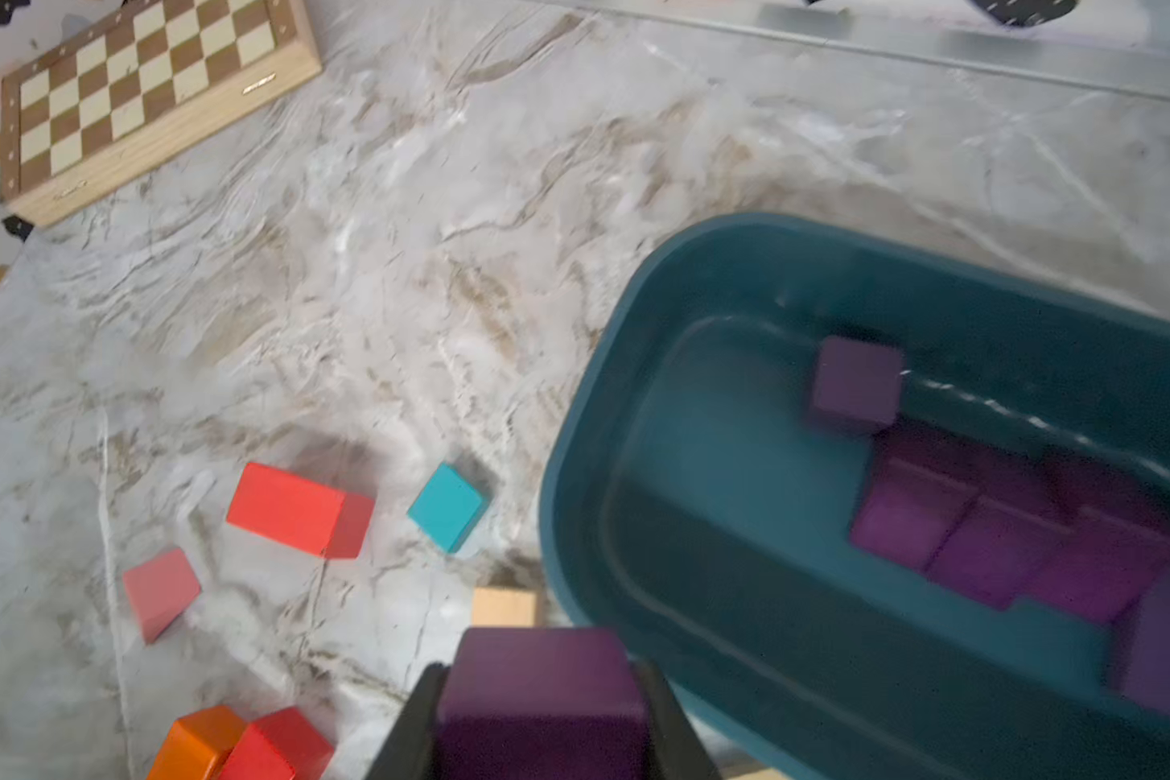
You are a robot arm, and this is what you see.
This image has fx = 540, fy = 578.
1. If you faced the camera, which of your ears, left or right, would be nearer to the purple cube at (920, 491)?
Left.
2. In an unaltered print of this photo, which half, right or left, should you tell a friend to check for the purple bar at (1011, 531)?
Right.
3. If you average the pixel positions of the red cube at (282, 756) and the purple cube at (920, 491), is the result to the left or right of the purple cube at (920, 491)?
Left.
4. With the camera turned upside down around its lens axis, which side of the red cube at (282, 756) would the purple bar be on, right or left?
Left.
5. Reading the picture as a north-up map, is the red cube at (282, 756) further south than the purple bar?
Yes.
